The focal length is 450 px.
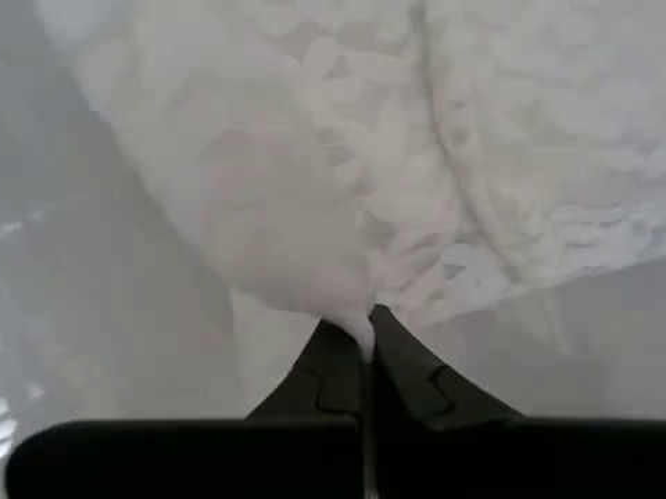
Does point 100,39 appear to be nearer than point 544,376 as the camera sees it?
Yes

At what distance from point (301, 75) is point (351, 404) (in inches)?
5.32

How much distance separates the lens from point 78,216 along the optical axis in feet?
0.592

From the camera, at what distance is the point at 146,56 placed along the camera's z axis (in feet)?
0.519

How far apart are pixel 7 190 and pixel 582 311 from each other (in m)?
0.257

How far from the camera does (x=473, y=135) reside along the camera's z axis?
0.177 m

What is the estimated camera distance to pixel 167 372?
8.18 inches

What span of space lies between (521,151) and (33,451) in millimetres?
185

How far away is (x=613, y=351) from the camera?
224 mm

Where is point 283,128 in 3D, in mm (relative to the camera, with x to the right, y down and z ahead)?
(-19, -46, 169)

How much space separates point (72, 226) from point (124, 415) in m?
0.097

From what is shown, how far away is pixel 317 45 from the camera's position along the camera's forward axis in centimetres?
16.3

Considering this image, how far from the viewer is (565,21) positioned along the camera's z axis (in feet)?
0.556

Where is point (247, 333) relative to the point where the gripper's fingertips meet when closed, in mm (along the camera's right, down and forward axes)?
(-45, 19, 95)

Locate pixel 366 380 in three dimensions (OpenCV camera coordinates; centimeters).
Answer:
(0.6, 2.5, 8.4)

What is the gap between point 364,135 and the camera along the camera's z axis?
6.82 inches

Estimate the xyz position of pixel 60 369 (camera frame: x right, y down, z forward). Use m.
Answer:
(-0.128, 0.056, 0.203)

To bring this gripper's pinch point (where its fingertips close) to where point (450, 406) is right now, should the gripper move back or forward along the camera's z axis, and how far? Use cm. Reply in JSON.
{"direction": "back", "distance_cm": 4.8}

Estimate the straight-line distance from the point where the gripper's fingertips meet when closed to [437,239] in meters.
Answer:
0.092

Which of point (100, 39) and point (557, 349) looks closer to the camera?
point (100, 39)

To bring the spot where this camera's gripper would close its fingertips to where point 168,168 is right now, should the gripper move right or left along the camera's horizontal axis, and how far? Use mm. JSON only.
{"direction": "left", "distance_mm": 69}

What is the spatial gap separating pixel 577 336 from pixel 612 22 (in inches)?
5.34

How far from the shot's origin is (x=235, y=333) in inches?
8.05

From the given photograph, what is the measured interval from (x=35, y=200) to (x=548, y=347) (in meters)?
0.239
